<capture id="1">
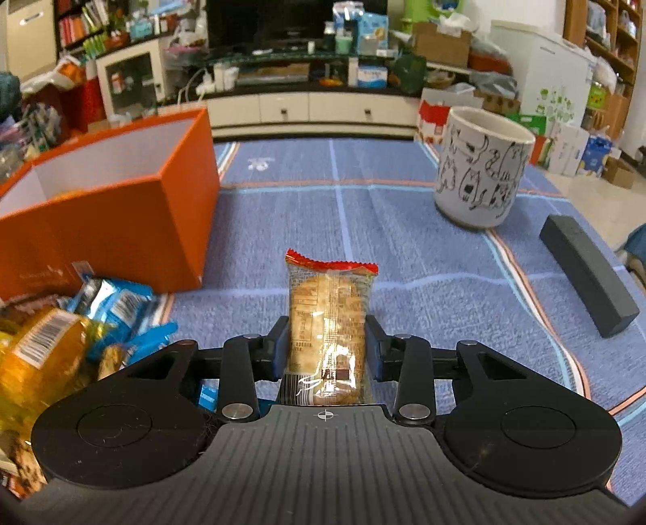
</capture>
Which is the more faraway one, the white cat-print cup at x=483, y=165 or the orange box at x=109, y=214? The white cat-print cup
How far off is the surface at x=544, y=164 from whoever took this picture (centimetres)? Around 137.8 cm
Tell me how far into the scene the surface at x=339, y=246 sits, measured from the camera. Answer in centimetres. Around 26.7 cm
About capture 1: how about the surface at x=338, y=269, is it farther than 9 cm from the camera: Yes
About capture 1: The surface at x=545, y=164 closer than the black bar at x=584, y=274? No
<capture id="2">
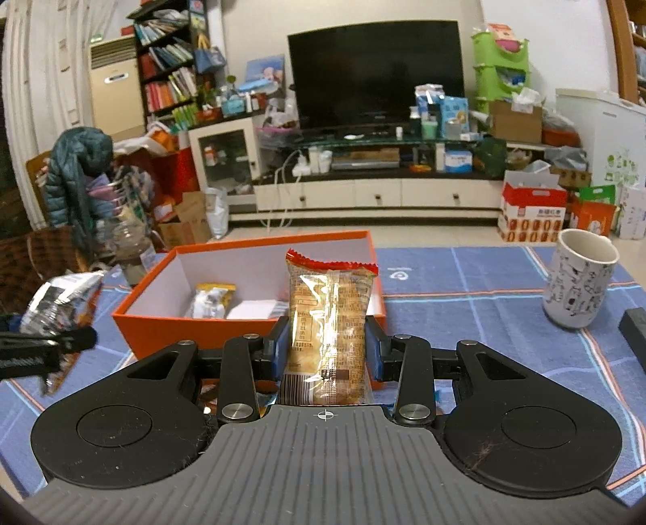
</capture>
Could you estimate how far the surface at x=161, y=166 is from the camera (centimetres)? Around 161.5 cm
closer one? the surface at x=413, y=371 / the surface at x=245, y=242 The surface at x=413, y=371
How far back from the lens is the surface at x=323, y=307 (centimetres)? Around 13.2 cm
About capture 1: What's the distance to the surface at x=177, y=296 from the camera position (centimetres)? Around 21.9 cm
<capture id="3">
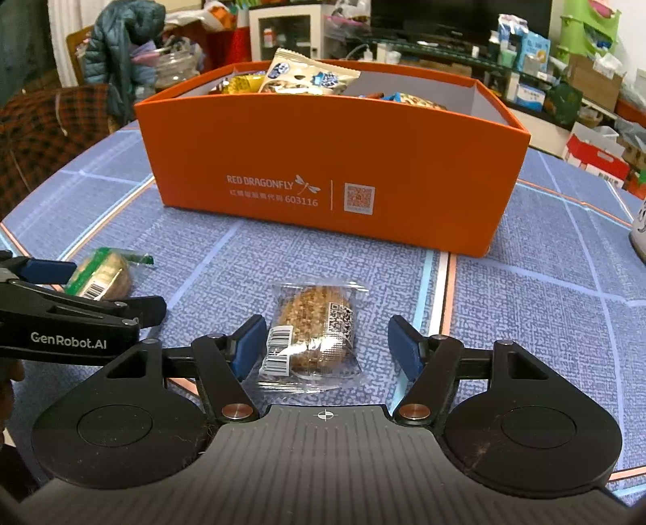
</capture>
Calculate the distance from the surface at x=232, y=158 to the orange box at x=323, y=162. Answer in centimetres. Around 6.6 cm
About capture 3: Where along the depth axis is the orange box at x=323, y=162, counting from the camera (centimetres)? Around 18.3 cm
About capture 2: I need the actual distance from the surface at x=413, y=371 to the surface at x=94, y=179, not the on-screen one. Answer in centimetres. Around 167.5 cm
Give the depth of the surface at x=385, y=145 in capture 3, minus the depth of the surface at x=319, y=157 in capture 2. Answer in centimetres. -137.8 cm
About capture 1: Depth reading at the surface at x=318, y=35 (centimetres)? Around 130.8 cm
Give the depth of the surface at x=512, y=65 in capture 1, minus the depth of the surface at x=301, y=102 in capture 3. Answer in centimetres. 104.0 cm
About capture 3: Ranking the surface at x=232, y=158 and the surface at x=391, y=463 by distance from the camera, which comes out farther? The surface at x=232, y=158
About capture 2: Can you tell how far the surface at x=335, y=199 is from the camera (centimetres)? Around 156.4 cm
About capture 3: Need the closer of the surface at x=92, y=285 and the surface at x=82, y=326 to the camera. The surface at x=82, y=326
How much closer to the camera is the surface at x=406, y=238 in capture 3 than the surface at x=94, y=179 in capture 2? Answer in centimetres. 94.3 cm
